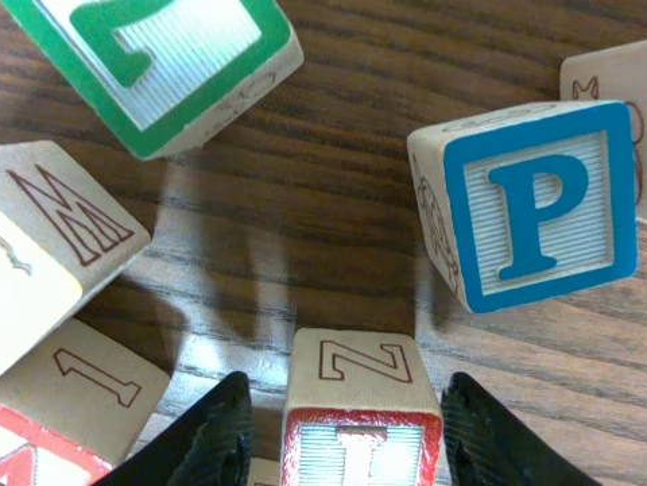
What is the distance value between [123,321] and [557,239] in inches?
3.76

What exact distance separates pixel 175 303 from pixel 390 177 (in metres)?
0.06

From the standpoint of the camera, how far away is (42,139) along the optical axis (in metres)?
0.10

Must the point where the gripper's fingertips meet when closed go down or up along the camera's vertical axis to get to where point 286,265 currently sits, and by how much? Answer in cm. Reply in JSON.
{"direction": "up", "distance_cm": 2.9}

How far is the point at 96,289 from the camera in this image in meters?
0.08

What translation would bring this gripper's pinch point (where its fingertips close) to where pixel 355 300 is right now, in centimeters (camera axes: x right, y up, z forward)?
(0.4, 2.0, 1.0)

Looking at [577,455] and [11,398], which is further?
[577,455]

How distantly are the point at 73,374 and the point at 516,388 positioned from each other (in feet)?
0.34

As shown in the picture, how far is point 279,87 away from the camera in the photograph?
0.09 m

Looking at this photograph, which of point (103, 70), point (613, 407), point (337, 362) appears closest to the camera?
point (103, 70)

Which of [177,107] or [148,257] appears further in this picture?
[148,257]

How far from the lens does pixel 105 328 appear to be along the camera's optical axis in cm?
10.7

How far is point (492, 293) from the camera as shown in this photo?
72 millimetres

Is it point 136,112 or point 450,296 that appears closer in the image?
point 136,112

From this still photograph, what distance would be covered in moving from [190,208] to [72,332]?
39 mm

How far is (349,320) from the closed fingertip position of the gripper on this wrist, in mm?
19

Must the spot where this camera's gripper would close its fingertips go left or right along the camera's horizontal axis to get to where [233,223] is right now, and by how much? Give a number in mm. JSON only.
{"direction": "left", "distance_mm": 24}

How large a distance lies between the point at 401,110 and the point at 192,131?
0.04 m

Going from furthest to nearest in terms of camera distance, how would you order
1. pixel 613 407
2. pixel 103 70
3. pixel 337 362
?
pixel 613 407
pixel 337 362
pixel 103 70

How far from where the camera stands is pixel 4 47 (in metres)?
0.09

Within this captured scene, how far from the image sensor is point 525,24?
0.09 m

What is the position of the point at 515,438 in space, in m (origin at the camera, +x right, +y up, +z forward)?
(0.030, -0.030, 0.066)

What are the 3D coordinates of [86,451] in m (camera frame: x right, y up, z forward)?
(-0.043, -0.038, 0.081)

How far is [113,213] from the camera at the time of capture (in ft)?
0.30

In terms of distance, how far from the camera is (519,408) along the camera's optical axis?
0.373 ft

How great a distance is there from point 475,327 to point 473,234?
0.151ft

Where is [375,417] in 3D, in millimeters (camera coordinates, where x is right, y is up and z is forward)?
(9, -32, 79)
